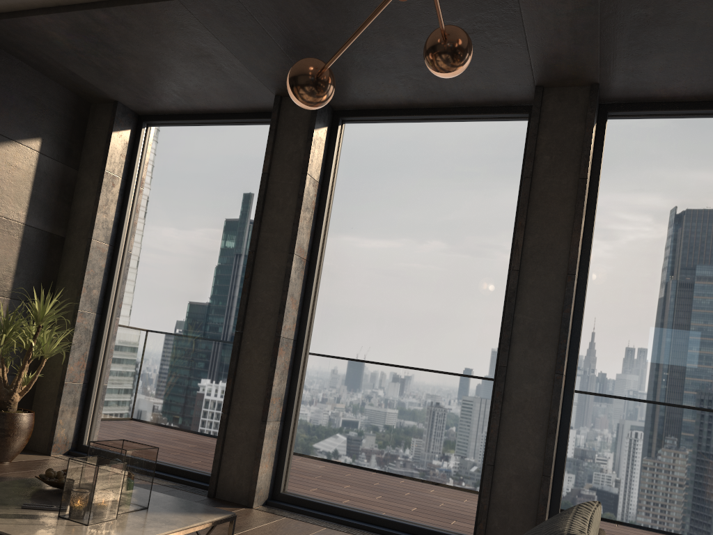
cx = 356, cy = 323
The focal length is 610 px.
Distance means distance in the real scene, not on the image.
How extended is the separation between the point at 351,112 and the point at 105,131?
2.19 metres

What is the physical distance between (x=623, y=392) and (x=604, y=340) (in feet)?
1.11

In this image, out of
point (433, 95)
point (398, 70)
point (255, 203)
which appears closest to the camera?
point (398, 70)

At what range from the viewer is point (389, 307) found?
4.40 m

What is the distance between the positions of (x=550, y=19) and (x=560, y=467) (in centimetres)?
257

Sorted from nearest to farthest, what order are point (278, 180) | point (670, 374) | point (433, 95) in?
1. point (670, 374)
2. point (433, 95)
3. point (278, 180)

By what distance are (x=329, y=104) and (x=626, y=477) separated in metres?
3.31

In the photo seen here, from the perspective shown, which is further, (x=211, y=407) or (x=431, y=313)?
(x=211, y=407)

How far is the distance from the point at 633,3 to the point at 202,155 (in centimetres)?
344

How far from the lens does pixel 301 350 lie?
180 inches

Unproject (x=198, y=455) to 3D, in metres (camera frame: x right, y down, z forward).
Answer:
(-1.23, 1.03, 4.81)

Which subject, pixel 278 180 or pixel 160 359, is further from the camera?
pixel 160 359

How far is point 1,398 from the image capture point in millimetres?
4455

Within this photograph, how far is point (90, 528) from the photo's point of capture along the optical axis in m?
2.24

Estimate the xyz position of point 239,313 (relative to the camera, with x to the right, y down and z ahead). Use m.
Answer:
(-0.86, -0.08, 4.50)

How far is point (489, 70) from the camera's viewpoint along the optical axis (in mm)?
3821

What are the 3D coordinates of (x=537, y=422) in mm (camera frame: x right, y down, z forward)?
(1080, 589, 3675)

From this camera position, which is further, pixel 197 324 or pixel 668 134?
pixel 197 324

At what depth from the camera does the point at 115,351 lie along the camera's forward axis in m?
5.25

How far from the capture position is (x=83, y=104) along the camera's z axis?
17.4 ft

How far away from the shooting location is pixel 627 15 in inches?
122

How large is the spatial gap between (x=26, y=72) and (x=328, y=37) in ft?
8.59

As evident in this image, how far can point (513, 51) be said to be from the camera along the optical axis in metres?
3.58
